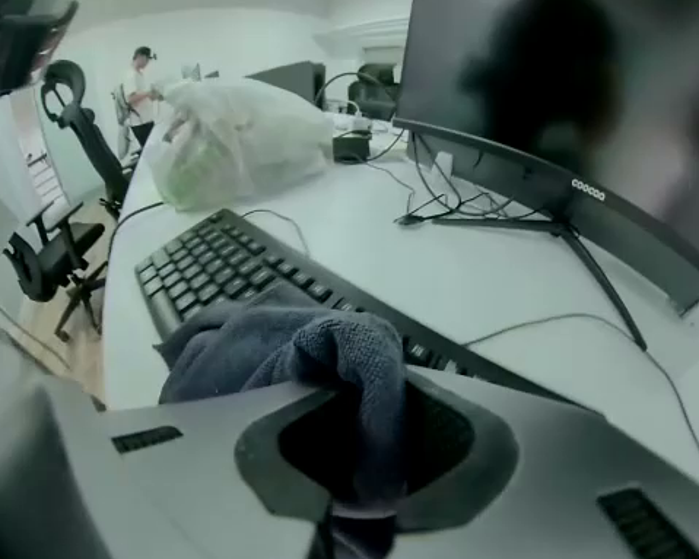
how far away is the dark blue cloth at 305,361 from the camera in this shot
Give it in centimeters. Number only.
10.3
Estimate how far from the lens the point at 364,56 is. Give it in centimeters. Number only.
296.7
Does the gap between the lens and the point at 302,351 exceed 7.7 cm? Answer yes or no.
yes
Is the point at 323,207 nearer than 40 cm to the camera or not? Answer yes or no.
yes
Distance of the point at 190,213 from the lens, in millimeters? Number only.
303
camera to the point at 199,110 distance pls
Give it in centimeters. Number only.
22.4
